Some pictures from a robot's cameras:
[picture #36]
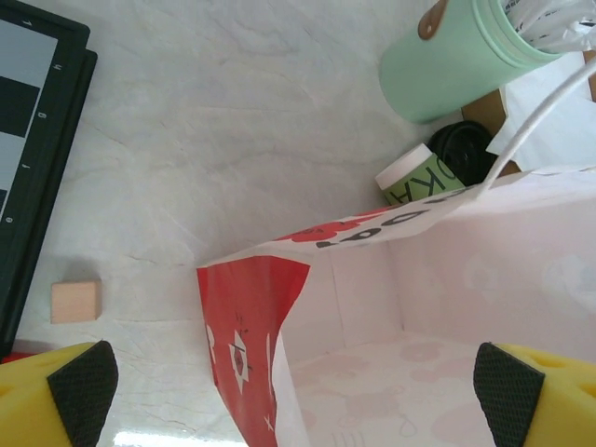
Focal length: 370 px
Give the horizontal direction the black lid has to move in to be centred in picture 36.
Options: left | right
left
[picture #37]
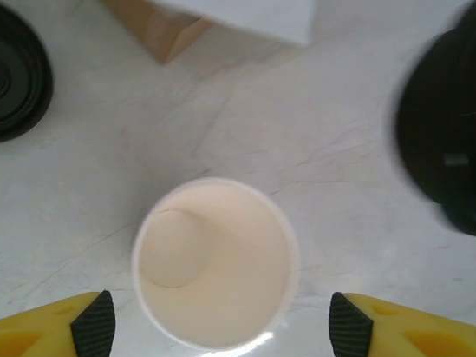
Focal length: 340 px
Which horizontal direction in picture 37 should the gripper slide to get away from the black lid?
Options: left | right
right
